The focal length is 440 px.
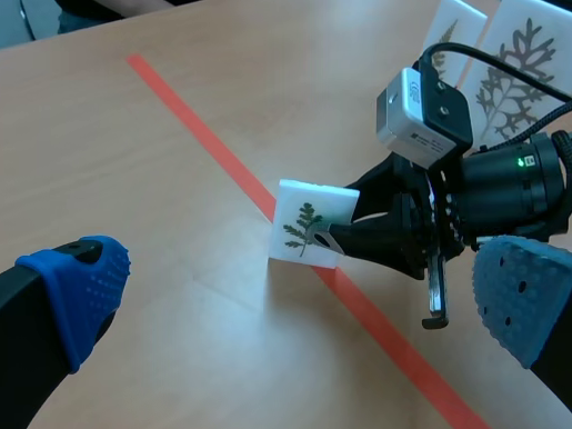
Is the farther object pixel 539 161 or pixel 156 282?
pixel 156 282

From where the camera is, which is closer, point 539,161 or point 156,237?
point 539,161

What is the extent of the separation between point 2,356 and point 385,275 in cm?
32.2

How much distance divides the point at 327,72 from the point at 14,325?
53.5 centimetres

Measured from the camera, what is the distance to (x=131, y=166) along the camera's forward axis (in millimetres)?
419

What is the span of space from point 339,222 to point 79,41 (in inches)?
17.84

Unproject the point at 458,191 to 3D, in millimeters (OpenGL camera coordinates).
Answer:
(98, 13, -254)

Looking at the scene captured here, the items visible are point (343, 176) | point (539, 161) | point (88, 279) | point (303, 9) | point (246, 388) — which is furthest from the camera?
point (303, 9)

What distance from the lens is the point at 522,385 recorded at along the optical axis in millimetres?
312

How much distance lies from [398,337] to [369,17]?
52.2 centimetres

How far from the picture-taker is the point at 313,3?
0.687m

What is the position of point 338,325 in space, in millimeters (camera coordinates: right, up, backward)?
(39, -84, -329)

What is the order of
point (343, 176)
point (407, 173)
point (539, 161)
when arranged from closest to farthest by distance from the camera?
point (539, 161) → point (407, 173) → point (343, 176)

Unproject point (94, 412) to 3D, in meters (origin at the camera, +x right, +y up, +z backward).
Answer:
(-0.124, -0.129, -0.270)

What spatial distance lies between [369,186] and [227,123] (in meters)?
0.220

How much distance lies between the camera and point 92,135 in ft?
1.458

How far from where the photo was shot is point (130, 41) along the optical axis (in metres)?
0.570

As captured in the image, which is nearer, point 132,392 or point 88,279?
point 88,279

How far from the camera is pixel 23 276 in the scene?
7.9cm

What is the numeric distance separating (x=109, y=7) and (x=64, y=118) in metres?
0.423

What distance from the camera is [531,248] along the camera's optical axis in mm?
96

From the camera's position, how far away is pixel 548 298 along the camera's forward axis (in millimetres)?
88

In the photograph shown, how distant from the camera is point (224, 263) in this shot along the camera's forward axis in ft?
1.168
